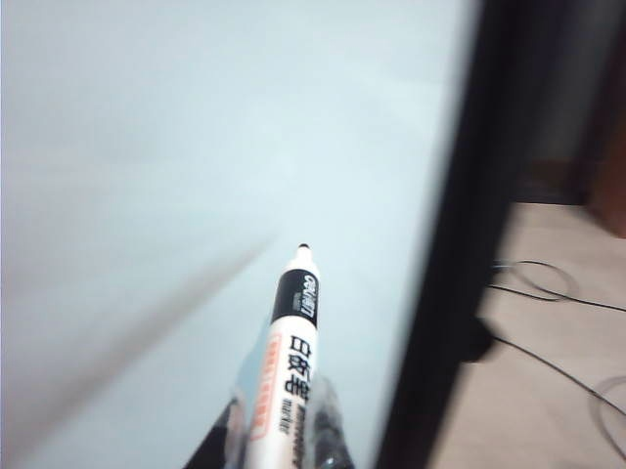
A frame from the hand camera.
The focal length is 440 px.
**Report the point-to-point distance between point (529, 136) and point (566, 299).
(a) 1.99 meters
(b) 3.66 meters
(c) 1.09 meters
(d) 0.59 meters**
(a) 1.99 meters

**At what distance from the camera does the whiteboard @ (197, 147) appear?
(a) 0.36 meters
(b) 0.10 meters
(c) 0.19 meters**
(c) 0.19 meters

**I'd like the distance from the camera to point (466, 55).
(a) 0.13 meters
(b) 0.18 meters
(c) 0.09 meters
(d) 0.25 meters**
(b) 0.18 meters

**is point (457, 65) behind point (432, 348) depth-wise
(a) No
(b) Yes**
(a) No

